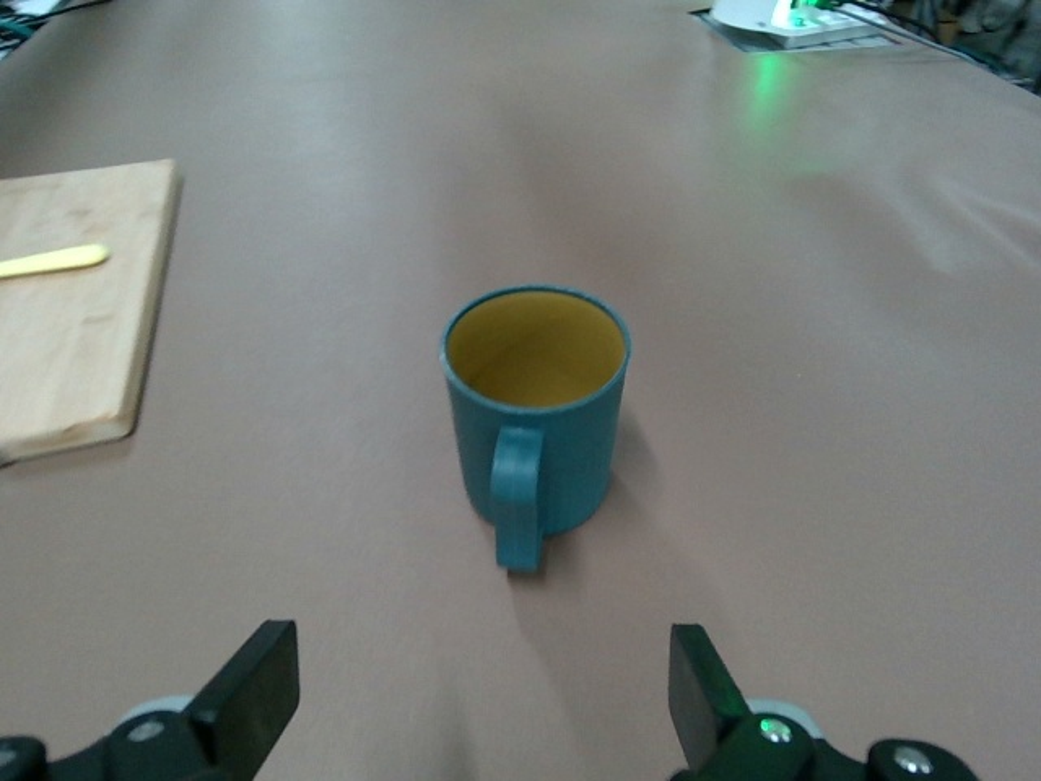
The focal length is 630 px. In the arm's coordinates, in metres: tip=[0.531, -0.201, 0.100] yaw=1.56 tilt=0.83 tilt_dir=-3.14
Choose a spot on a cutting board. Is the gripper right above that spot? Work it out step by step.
Cutting board: at (74, 311)
Spot straight below the gripper: (506, 741)
Offset right in the image ≈ -0.286 m
Offset up in the image ≈ 0.254 m
Image right, in the arm's axes = (cos(yaw), sin(yaw)) = (cos(1.56), sin(1.56)) = (0.011, 1.000)
Image up, in the arm's axes = (-sin(yaw), cos(yaw)) = (-1.000, 0.011)
Move = offset right * image right + offset up * image up = -0.286 * (0.011, 1.000) + 0.254 * (-1.000, 0.011) = (-0.257, -0.283) m
Goal = tip + move = (0.531, -0.201) + (-0.257, -0.283) = (0.274, -0.484) m
Distance to move = sqrt((-0.257)^2 + (-0.283)^2) = 0.382 m
Lined up (within 0.02 m)? 0.382 >= 0.02, so no
